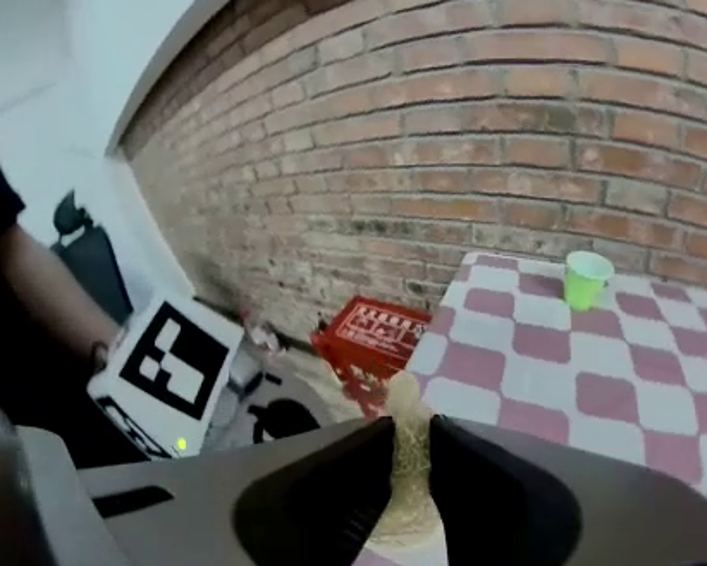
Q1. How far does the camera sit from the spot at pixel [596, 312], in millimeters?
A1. approx. 308mm

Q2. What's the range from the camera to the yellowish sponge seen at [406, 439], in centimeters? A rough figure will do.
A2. approx. 10cm

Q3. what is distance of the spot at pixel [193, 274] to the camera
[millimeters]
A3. approx. 1960mm

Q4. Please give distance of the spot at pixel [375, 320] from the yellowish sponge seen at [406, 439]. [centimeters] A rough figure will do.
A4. approx. 66cm

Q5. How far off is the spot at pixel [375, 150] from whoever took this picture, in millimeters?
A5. approx. 541mm

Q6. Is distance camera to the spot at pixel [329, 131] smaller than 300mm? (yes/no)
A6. no

